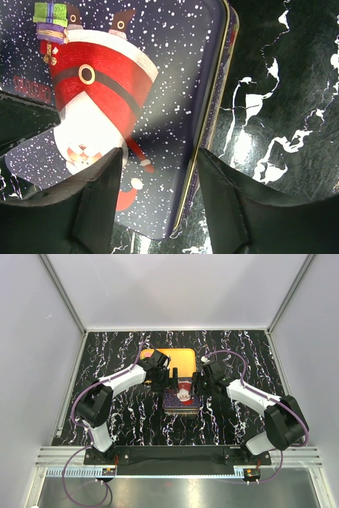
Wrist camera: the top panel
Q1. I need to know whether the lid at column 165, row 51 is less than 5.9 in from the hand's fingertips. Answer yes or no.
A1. yes

